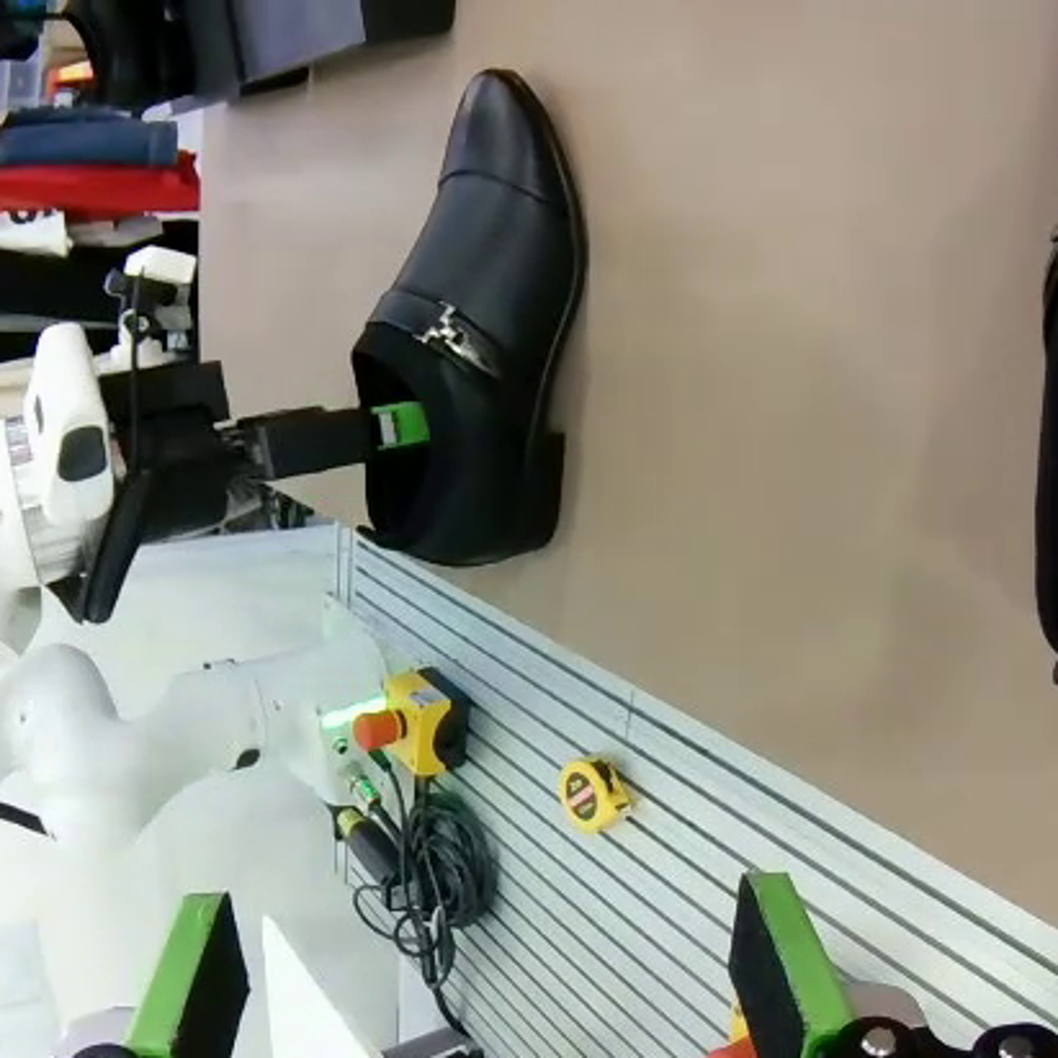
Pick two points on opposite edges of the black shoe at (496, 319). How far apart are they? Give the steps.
Actual span ≈ 10.0 cm
Edges: (377, 306), (566, 327)
Apparent span = √((566 − 377)² + (327 − 306)²) = 190 px
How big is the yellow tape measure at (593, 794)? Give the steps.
Actual span ≈ 5.7 cm
Edges: (577, 762), (609, 827)
Apparent span = √((609 − 577)² + (827 − 762)²) = 72 px
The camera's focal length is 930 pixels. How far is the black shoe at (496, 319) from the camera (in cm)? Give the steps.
Distance = focal length × actual span / apparent span = 930 × 10.0 / 190 = 48.9 cm
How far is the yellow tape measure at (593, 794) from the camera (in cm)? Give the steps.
Distance = focal length × actual span / apparent span = 930 × 5.7 / 72 = 73.6 cm
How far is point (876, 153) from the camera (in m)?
0.306
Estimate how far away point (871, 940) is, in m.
0.533
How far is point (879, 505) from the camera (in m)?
0.343
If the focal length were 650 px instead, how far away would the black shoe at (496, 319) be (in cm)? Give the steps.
Distance = focal length × actual span / apparent span = 650 × 10.0 / 190 = 34.2 cm
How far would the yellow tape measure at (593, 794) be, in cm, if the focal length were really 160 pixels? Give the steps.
Distance = focal length × actual span / apparent span = 160 × 5.7 / 72 = 12.7 cm
